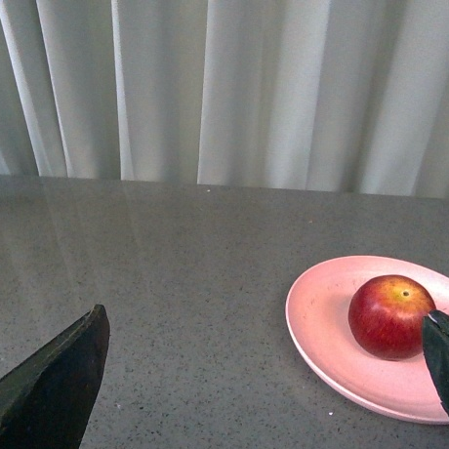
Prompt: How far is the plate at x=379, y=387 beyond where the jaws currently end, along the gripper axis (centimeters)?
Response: The approach depth from the fingertips to the plate at x=379, y=387 is about 16.3 centimeters.

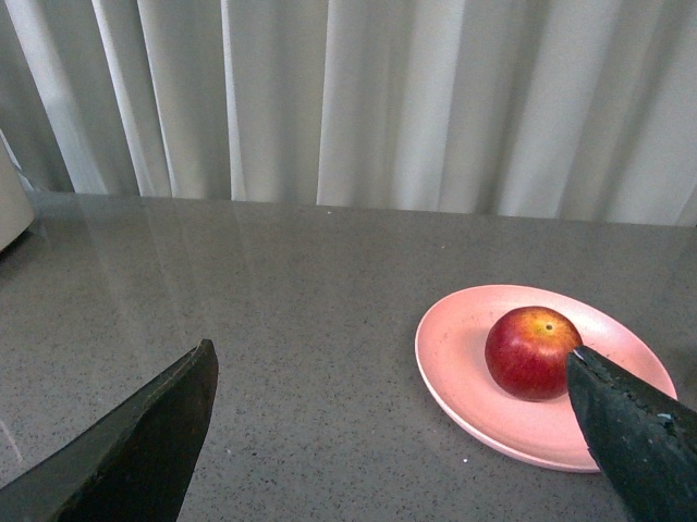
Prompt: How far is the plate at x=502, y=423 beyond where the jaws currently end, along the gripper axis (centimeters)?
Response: The approach depth from the fingertips to the plate at x=502, y=423 is about 17.2 centimeters.

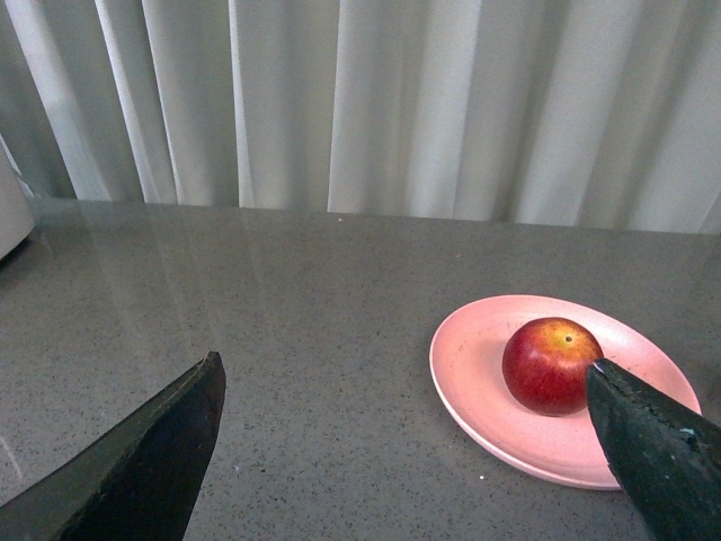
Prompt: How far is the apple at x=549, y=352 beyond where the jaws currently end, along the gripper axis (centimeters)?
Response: The approach depth from the fingertips to the apple at x=549, y=352 is about 19.9 centimeters.

